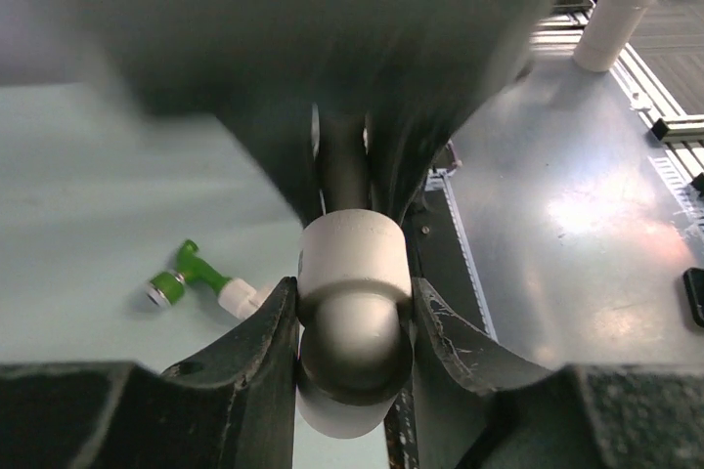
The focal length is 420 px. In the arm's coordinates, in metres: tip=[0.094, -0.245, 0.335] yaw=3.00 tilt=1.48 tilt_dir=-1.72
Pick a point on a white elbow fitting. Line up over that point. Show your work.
White elbow fitting: pixel (354, 274)
Going straight down, the gripper lands at: (360, 285)
Gap right in the image ≈ -0.002 m
Gap up in the image ≈ -0.011 m (as if seen from straight overhead; perspective puts the point's pixel above the landing spot)
Image right, in the arm's axes = (cos(yaw), sin(yaw)) = (cos(3.00), sin(3.00)) = (-0.990, 0.141)
Image up, in the arm's axes = (-sin(yaw), cos(yaw)) = (-0.141, -0.990)
Move = gap right × image right + gap up × image up = -0.002 × (-0.990, 0.141) + (-0.011) × (-0.141, -0.990) = (0.004, 0.011) m
Goal = tip + move = (0.094, -0.245) + (0.004, 0.011) = (0.098, -0.234) m
Distance to move = √(0.004² + 0.011²) = 0.012 m
Already lined up (within 0.02 m)? 0.012 < 0.02, so yes
